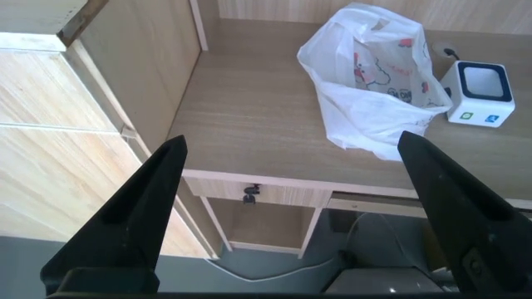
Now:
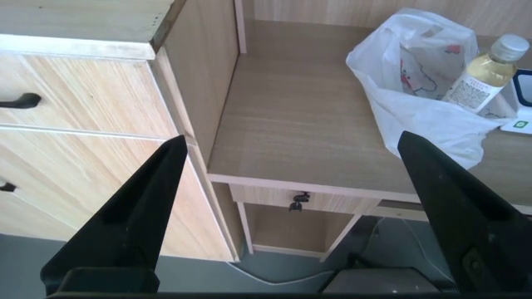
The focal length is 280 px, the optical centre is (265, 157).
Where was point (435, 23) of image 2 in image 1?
[382, 17]
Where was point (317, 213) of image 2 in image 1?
[294, 210]
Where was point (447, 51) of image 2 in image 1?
[400, 45]
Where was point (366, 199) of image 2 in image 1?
[318, 191]
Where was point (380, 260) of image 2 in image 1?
[358, 256]
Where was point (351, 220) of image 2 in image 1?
[314, 214]
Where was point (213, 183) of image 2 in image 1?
hidden
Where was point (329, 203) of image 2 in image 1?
[284, 195]
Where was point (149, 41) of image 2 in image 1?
[56, 33]
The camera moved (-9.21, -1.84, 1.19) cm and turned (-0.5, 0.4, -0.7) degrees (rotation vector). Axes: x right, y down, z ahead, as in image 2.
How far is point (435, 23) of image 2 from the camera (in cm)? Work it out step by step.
Same point in image 1: (382, 17)
Lens distortion: small
With the camera's turn undone = (382, 17) rotated by (0.5, -0.4, 0.7) degrees = (382, 16)
Shift in x = 382 - 435 = -53 px
Pixels from centre = 382 - 265 = 117 px
Depth = (focal length × move right - pixels from centre × move ahead) / shift = (280 × (-9.21) - 117 × 1.19) / (-53) = (-2578.8 - 139.23) / (-53) = -2718.03 / (-53) = 51.3 cm
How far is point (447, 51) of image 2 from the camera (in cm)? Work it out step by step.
Same point in image 1: (400, 45)
Lens distortion: small
With the camera's turn undone = (400, 45) rotated by (0.5, -0.4, 0.7) degrees = (399, 44)
Shift in x = 399 - 447 = -48 px
Pixels from centre = 399 - 265 = 134 px
Depth = (focal length × move right - pixels from centre × move ahead) / shift = (280 × (-9.21) - 134 × 1.19) / (-48) = (-2578.8 - 159.46) / (-48) = -2738.26 / (-48) = 57.0 cm
